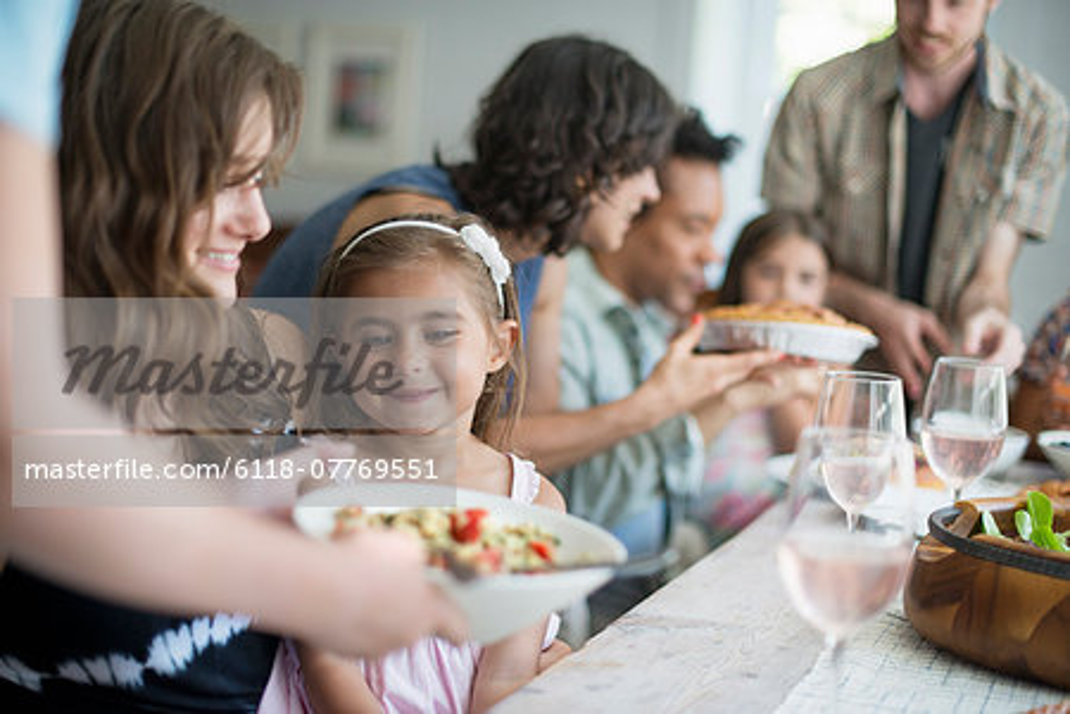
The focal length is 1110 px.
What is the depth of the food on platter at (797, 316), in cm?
220.3
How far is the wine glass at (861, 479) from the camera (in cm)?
95.8
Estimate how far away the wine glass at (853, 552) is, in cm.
82.8
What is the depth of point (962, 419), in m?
1.454
